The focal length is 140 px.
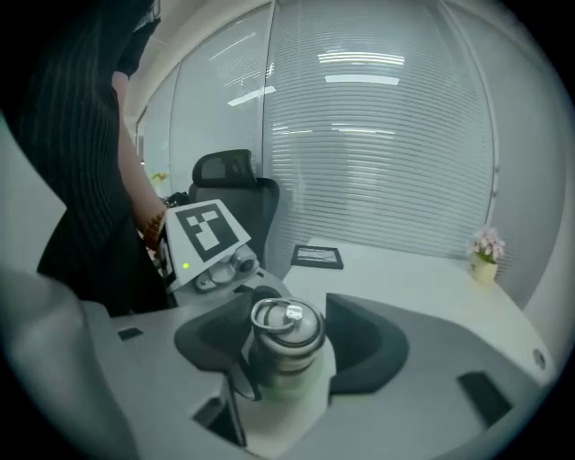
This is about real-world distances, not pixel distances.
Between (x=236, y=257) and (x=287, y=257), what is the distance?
57.3 centimetres

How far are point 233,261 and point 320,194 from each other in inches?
19.05

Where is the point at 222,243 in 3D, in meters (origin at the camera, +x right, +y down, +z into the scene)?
(-0.065, 0.015, 0.125)

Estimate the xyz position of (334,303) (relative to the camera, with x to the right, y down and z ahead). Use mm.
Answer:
(30, 49, 80)

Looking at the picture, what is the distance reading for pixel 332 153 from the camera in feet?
1.563

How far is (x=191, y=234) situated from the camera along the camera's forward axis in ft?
0.335

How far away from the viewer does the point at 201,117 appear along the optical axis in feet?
2.094

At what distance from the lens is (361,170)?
1.481 feet

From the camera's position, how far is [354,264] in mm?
388

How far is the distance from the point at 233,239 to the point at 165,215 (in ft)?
0.226

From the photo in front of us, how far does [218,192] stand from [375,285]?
660 millimetres

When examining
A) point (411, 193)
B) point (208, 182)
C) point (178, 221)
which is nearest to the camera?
point (178, 221)

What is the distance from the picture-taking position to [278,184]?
601 mm

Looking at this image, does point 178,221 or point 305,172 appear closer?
point 178,221

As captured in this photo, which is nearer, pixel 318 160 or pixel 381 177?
pixel 381 177

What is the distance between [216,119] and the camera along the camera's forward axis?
0.605 m

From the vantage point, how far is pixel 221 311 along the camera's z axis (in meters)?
0.062

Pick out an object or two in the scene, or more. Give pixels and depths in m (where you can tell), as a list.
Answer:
- small flower pot (485, 247)
- lid (286, 328): 0.075 m
